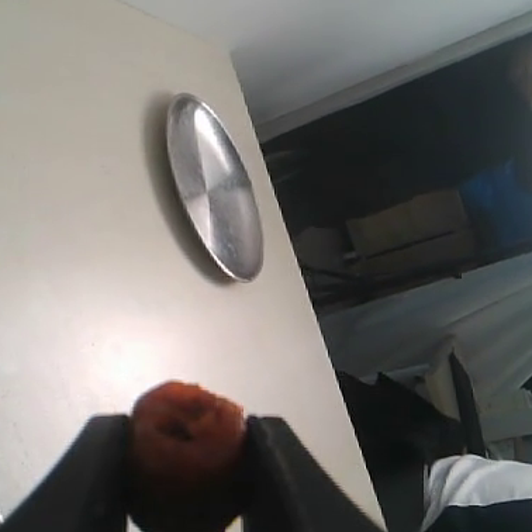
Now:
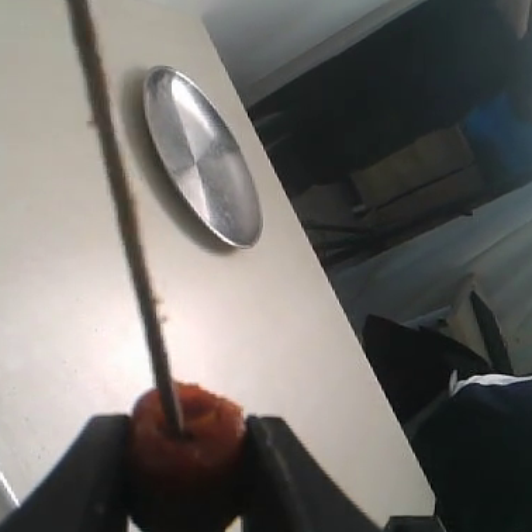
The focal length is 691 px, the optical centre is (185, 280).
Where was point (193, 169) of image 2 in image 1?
[204, 197]
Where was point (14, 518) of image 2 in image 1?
on the gripper
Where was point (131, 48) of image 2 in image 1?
[160, 72]
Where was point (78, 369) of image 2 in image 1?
[70, 380]
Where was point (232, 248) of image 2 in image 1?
[232, 280]
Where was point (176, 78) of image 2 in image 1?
[200, 107]
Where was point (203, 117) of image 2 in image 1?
[220, 149]
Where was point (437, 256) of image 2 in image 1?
[422, 314]
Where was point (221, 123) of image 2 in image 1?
[236, 156]
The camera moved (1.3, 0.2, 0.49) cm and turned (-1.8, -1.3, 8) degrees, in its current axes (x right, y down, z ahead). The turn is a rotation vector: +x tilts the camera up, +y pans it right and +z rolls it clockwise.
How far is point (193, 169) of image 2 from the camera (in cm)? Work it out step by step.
Match in image 1: (204, 197)
Lens distortion: small
Without the rotation = (204, 197) rotated by (1.8, 1.3, -8) degrees = (206, 172)
Disparity in x = 206 - 193 = 13 px
Pixels from centre = 206 - 185 = 21 px
Depth = (focal length * move right - pixels from centre * move ahead) / disparity = (691 * 1.3 - 21 * 0.49) / 13 = (898.3 - 10.29) / 13 = 888.01 / 13 = 68.3 cm
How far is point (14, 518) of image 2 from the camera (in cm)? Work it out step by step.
Match in image 1: it moves with the camera, so can't triangulate
Depth by eye: about 8.3 cm
